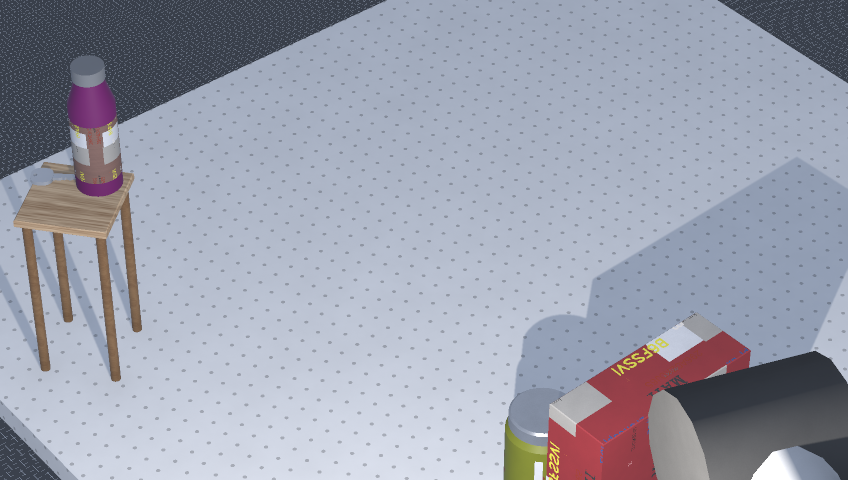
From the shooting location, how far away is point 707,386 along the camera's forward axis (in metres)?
1.601

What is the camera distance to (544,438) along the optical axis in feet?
6.924

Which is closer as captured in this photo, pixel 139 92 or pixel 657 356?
pixel 657 356

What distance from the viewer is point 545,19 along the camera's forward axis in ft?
9.244

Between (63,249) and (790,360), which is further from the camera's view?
(63,249)

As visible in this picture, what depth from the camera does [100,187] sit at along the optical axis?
227.5 centimetres

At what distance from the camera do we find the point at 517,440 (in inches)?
83.76

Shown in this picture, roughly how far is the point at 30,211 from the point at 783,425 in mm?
911

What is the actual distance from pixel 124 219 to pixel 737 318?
600mm

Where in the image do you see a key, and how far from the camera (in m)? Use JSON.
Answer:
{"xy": [47, 176], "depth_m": 2.298}

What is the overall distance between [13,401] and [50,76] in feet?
6.427

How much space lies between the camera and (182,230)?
2.538 metres

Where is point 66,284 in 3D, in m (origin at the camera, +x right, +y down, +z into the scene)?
(-0.342, 0.043, 2.402)

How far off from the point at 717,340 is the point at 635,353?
71mm

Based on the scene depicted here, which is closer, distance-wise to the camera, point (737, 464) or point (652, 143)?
point (737, 464)

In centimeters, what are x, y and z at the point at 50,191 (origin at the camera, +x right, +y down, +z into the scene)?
(-34.0, -4.4, 228.8)

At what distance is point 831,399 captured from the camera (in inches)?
62.69

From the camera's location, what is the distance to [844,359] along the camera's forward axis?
2.393 meters
